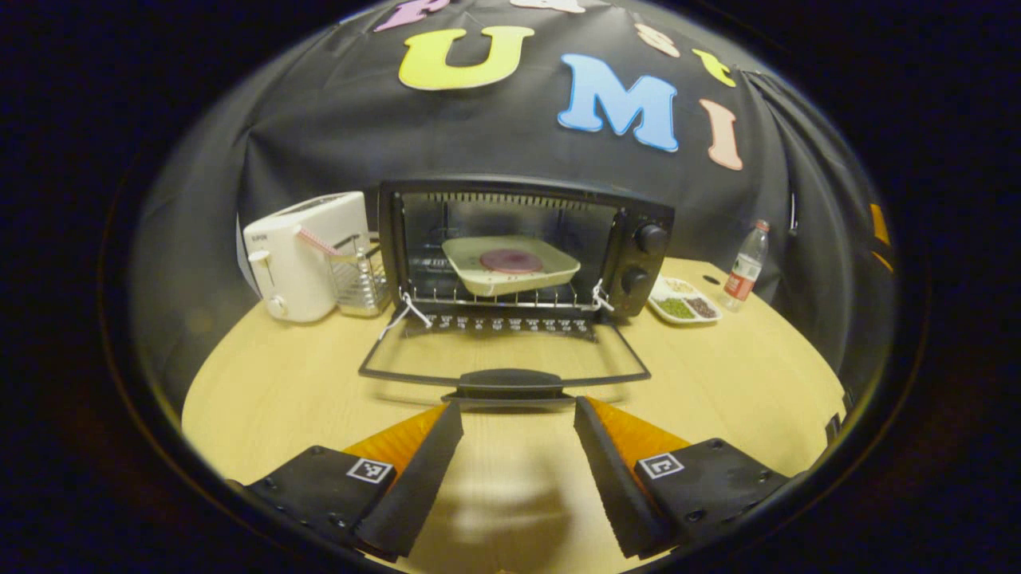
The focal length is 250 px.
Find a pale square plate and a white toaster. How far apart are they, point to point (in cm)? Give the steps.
Pale square plate: at (487, 285), depth ~ 27.0 cm
White toaster: at (299, 255), depth ~ 24.2 cm
Difference across the image ~ 25.3 cm
Depth difference = 27.0 - 24.2 = 2.8 cm
Distance = sqrt(difference across the image**2 + depth difference**2) = sqrt(25.3**2 + 2.8**2) = 25.5 cm
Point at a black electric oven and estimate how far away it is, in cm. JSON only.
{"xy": [638, 239], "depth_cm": 27.5}
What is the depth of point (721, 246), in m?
0.649
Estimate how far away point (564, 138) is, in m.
0.487
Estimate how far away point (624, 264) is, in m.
0.301
